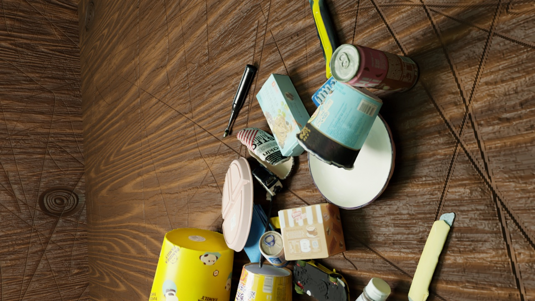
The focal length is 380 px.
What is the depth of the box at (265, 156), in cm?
87.5
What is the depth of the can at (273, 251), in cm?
79.1
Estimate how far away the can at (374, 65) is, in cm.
58.3
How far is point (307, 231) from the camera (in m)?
0.690
